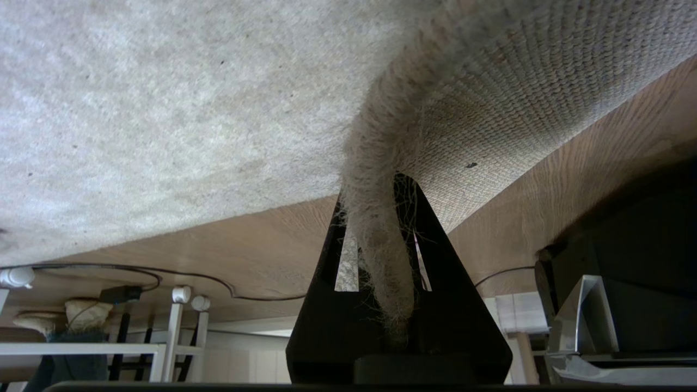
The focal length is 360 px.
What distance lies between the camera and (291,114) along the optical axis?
320 millimetres

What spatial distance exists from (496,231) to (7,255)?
3.023 feet

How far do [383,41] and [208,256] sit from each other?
0.614 metres

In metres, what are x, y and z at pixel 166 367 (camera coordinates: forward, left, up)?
(0.881, 0.461, -0.418)

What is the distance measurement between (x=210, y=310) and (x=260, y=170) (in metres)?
1.129

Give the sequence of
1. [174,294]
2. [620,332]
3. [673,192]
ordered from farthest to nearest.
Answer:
1. [174,294]
2. [620,332]
3. [673,192]

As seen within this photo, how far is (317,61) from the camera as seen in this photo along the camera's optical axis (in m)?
0.266

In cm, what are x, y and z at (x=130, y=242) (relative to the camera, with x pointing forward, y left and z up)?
(63.2, 39.4, -7.5)

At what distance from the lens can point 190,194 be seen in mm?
458

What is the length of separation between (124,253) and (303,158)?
524mm

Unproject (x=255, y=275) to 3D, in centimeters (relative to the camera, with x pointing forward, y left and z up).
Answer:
(89.1, 23.8, -18.8)

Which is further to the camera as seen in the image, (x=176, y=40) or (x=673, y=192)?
(x=673, y=192)

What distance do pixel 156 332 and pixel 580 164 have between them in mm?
1922

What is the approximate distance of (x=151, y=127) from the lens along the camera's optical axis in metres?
0.330

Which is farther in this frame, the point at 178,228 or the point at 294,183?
the point at 178,228

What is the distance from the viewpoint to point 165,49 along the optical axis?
0.252 metres

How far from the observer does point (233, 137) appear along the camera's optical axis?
35.0cm

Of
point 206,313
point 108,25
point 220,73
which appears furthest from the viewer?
point 206,313

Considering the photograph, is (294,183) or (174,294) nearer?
(294,183)

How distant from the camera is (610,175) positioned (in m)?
0.467

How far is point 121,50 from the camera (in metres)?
0.250

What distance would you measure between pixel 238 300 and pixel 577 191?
1032mm

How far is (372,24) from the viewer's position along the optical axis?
23.9 cm
